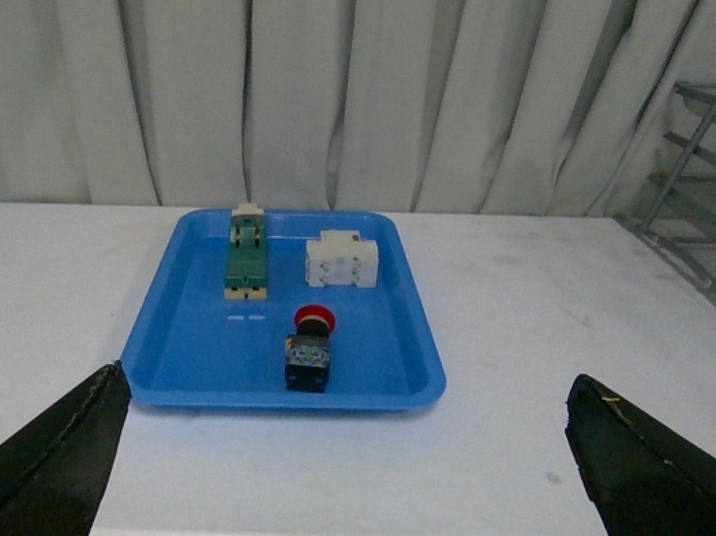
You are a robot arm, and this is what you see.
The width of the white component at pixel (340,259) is 75 mm.
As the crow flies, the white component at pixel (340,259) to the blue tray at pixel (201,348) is 175 mm.
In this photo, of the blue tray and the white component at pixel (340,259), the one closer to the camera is the blue tray.
